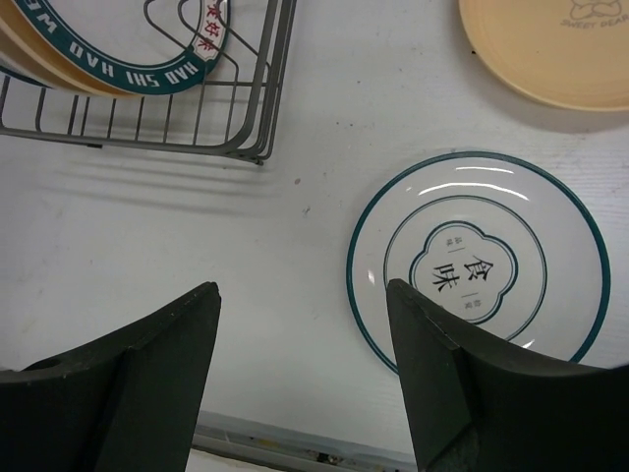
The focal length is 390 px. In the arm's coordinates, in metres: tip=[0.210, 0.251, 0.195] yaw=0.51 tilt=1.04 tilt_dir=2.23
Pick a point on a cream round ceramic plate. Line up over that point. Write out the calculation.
Cream round ceramic plate: at (482, 230)
Going straight down, the gripper lands at: (363, 291)
Error right in the image ≈ 0.092 m
Error up in the image ≈ 0.045 m
Image right, in the arm's axes = (cos(yaw), sin(yaw)) = (cos(0.51), sin(0.51)) = (0.873, 0.488)
Image up, in the arm's axes = (-sin(yaw), cos(yaw)) = (-0.488, 0.873)
Move = error right × image right + error up × image up = 0.092 × (0.873, 0.488) + 0.045 × (-0.488, 0.873) = (0.058, 0.084) m
Goal = tip + move = (0.210, 0.251) + (0.058, 0.084) = (0.268, 0.335) m
Distance to move = √(0.058² + 0.084²) = 0.102 m
Lined up already (within 0.02 m)? 0.102 ≥ 0.02, so no
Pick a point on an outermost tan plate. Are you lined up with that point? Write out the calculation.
Outermost tan plate: at (21, 33)
Going straight down, the gripper lands at: (363, 291)
Error right in the image ≈ -0.179 m
Error up in the image ≈ 0.154 m
Image right, in the arm's axes = (cos(yaw), sin(yaw)) = (cos(0.51), sin(0.51)) = (0.873, 0.488)
Image up, in the arm's axes = (-sin(yaw), cos(yaw)) = (-0.488, 0.873)
Move = error right × image right + error up × image up = -0.179 × (0.873, 0.488) + 0.154 × (-0.488, 0.873) = (-0.231, 0.047) m
Goal = tip + move = (0.210, 0.251) + (-0.231, 0.047) = (-0.021, 0.298) m
Distance to move = √((-0.231)² + 0.047²) = 0.236 m
Lined up (within 0.02 m)? 0.236 ≥ 0.02, so no
